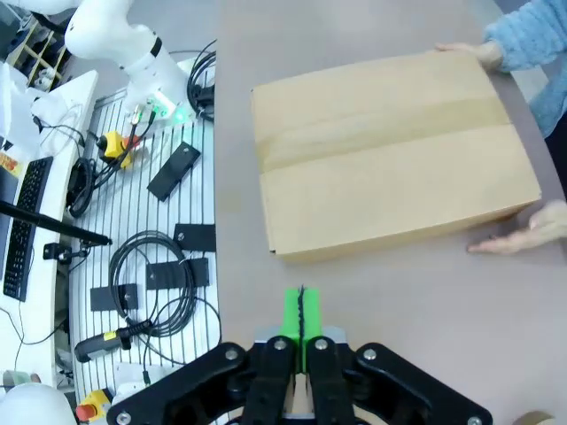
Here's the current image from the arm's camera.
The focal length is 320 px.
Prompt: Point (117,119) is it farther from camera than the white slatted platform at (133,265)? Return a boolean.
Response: True

